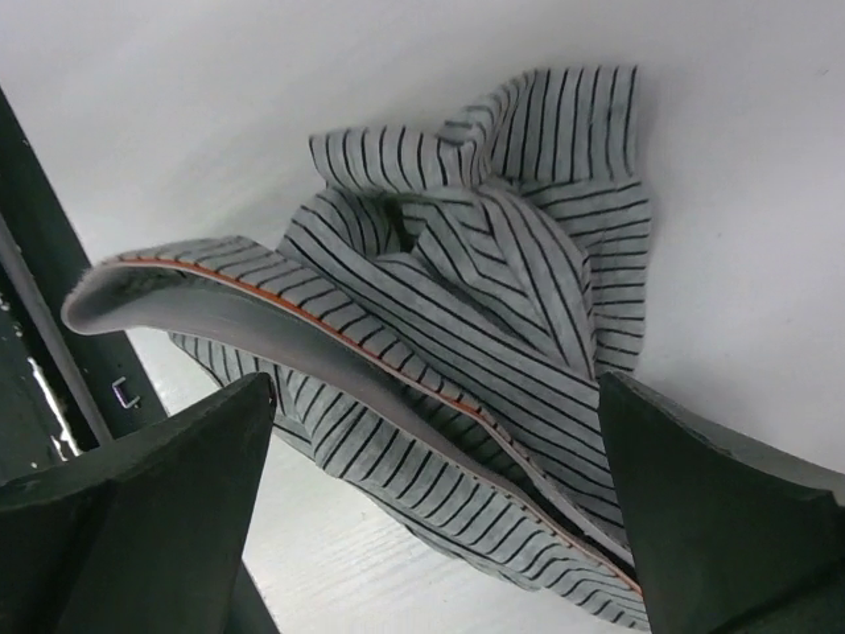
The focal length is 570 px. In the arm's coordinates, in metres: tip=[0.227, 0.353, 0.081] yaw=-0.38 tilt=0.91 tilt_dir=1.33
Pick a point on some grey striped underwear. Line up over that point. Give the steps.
Grey striped underwear: at (436, 313)
Going straight down, the gripper lands at: (447, 375)
Error right in the picture ≈ -0.004 m
Error up in the picture ≈ 0.019 m
Picture right, in the arm's axes = (cos(yaw), sin(yaw)) = (cos(-0.38), sin(-0.38)) = (0.929, -0.371)
Picture up, in the arm's axes = (-sin(yaw), cos(yaw)) = (0.371, 0.929)
Move = error right × picture right + error up × picture up = -0.004 × (0.929, -0.371) + 0.019 × (0.371, 0.929) = (0.003, 0.019) m
Target = tip + move = (0.227, 0.353) + (0.003, 0.019) = (0.230, 0.372) m
Distance to move = √(0.003² + 0.019²) = 0.019 m
Lined up already (within 0.02 m)? 0.019 < 0.02, so yes
